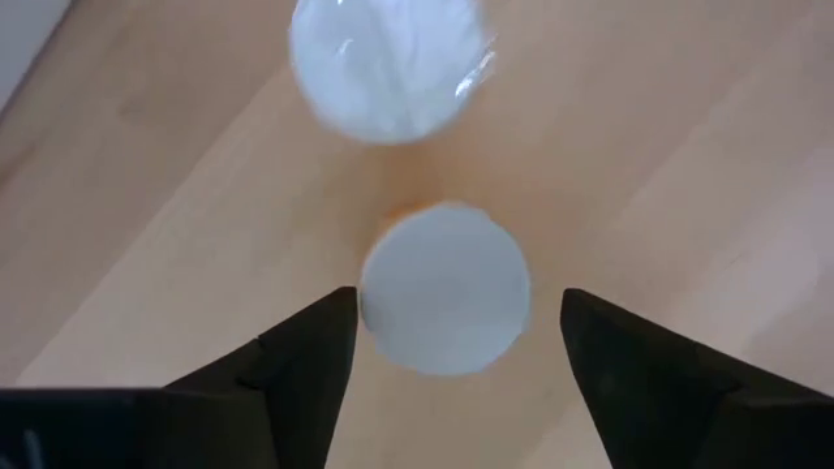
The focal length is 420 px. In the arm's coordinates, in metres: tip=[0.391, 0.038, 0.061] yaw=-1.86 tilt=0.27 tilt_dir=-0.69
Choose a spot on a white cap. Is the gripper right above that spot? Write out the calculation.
White cap: pixel (445, 288)
Where the gripper would land: (459, 312)
Error right in the picture ≈ -0.004 m
Error up in the picture ≈ 0.006 m
Picture right, in the arm's axes = (cos(yaw), sin(yaw)) = (cos(-1.86), sin(-1.86)) = (-0.285, -0.958)
Picture up, in the arm's axes = (-sin(yaw), cos(yaw)) = (0.958, -0.285)
Move = error right × picture right + error up × picture up = -0.004 × (-0.285, -0.958) + 0.006 × (0.958, -0.285) = (0.007, 0.002) m
Goal = tip + move = (0.391, 0.038) + (0.007, 0.002) = (0.398, 0.040) m
Distance to move = √(0.007² + 0.002²) = 0.007 m
Lined up (within 0.02 m)? 0.007 < 0.02, so yes
